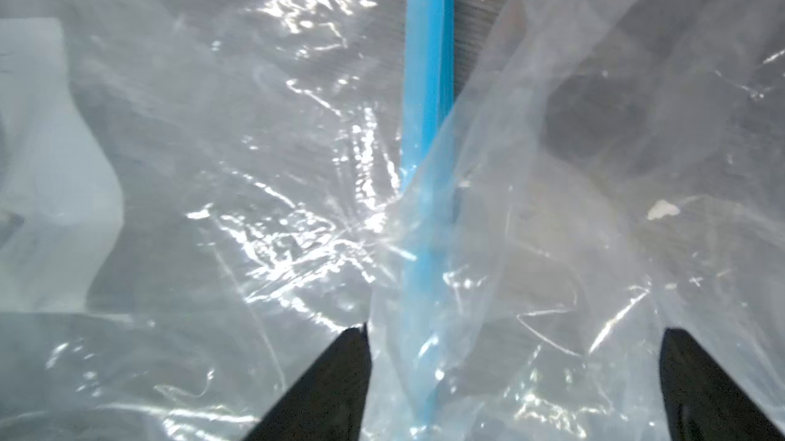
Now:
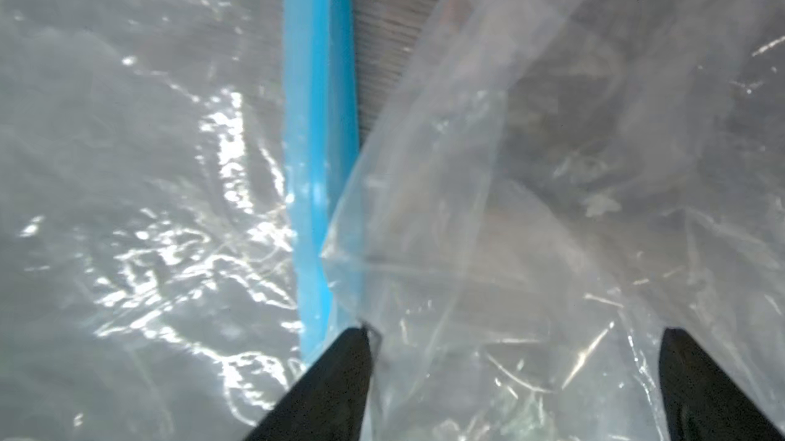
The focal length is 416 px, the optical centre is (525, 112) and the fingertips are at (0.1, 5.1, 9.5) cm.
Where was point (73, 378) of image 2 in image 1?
[213, 338]
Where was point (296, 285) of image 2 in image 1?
[401, 268]
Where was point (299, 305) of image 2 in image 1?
[402, 285]
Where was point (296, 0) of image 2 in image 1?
[413, 33]
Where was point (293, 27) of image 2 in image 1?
[410, 54]
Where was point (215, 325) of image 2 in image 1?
[334, 300]
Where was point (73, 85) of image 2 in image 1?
[239, 99]
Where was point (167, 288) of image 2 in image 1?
[299, 266]
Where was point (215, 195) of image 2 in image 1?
[343, 191]
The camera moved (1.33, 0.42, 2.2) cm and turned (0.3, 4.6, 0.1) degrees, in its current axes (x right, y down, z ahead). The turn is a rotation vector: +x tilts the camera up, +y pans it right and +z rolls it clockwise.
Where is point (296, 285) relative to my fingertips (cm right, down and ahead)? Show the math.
Same point in image 1: (401, 268)
Lens distortion: small
Corrected for the turn = (401, 268) rotated by (-0.3, -4.6, -0.1) degrees = (364, 275)
Parallax in x = 364 - 296 = 68 px
Pixels from centre = 364 - 525 = -161 px
Depth = (focal length * move right - pixels from centre * move ahead) / parallax = (416 * 1.33 - (-161) * 2.2) / 68 = (553.28 - (-354.2)) / 68 = 907.48 / 68 = 13.3 cm
Right of the camera: about -7.3 cm
Down from the camera: about 5.2 cm
From the fingertips = (right, down, depth) - fingertips = (-7.3, 5.2, 13.3) - (0.1, 5.1, 9.5) = (-7.4, 0.1, 3.8) cm
Is that point where the fingertips would close? no
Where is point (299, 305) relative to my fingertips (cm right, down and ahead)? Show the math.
Same point in image 1: (402, 285)
Lens distortion: small
Corrected for the turn = (402, 285) rotated by (-0.3, -4.6, -0.1) degrees = (365, 293)
Parallax in x = 365 - 299 = 66 px
Pixels from centre = 365 - 525 = -160 px
Depth = (focal length * move right - pixels from centre * move ahead) / parallax = (416 * 1.33 - (-160) * 2.2) / 66 = (553.28 - (-352)) / 66 = 905.28 / 66 = 13.7 cm
Right of the camera: about -7.5 cm
Down from the camera: about 5.9 cm
From the fingertips = (right, down, depth) - fingertips = (-7.5, 5.9, 13.7) - (0.1, 5.1, 9.5) = (-7.6, 0.8, 4.2) cm
Is that point where the fingertips would close? no
